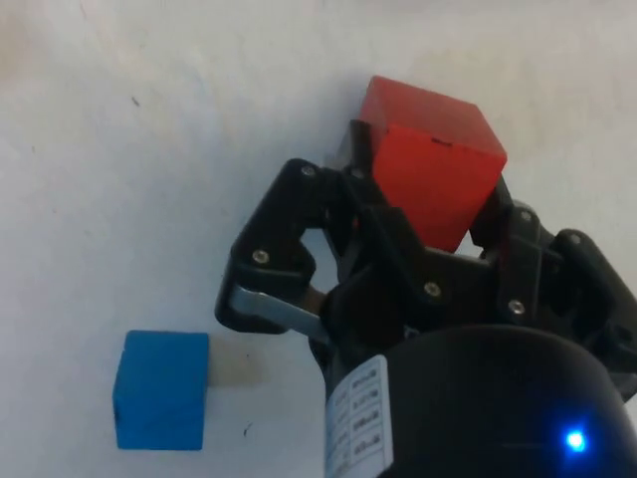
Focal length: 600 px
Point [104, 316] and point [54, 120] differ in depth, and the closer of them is point [54, 120].
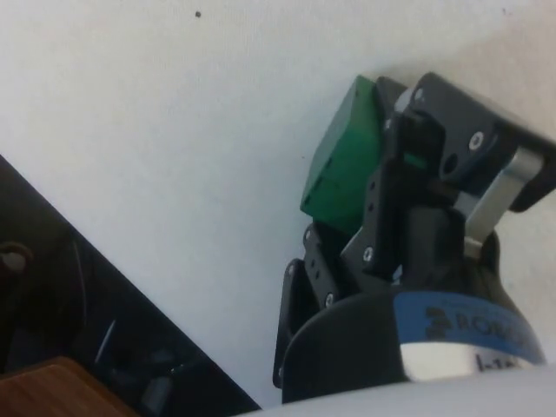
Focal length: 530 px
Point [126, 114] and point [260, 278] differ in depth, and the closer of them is point [126, 114].
